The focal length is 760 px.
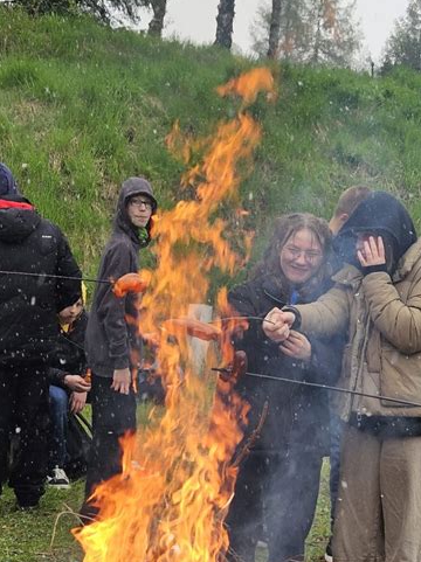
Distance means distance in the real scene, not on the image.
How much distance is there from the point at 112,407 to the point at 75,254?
5349 millimetres

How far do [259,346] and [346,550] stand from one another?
3.32 ft

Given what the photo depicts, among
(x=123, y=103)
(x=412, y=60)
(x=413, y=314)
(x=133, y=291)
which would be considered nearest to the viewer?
(x=413, y=314)

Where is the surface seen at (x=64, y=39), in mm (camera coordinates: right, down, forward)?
(-2560, -4256, 13469)

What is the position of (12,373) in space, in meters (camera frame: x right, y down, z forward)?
(-1.29, 0.60, 4.98)

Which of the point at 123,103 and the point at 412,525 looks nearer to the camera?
the point at 412,525

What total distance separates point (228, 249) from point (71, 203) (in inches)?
91.4

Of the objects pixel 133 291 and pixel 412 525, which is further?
pixel 133 291

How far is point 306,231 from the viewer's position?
3.75 m

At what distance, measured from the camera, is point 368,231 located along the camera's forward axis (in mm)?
3284

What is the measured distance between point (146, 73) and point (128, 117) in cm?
132

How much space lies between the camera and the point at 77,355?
575cm

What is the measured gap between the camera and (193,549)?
10.2 ft

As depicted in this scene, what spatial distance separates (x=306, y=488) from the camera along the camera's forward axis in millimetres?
3736

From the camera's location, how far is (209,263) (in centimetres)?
1057

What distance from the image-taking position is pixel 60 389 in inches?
229

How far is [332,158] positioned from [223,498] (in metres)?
10.0

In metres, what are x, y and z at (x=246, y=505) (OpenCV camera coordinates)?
(0.17, 1.09, 3.68)

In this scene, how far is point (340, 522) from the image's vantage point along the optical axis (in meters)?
3.36

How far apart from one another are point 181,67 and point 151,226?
8.86 m

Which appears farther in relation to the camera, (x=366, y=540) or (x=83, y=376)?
(x=83, y=376)

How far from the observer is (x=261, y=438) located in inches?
143

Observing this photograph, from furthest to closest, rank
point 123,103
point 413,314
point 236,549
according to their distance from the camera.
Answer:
point 123,103
point 236,549
point 413,314
